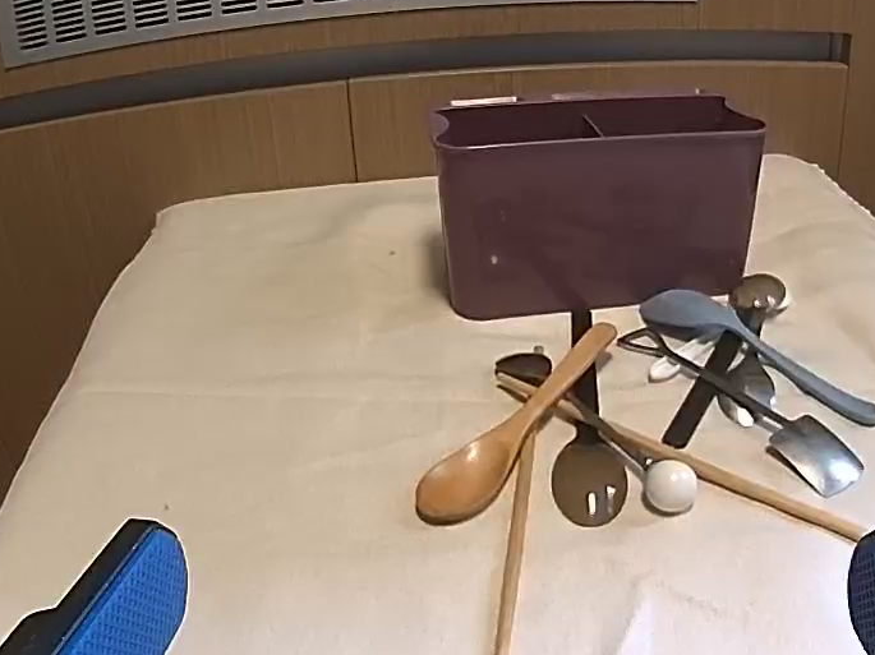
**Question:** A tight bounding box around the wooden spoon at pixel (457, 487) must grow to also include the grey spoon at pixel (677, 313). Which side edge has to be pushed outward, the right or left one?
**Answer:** right

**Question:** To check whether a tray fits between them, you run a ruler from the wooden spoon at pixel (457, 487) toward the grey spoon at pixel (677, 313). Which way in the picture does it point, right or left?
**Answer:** right

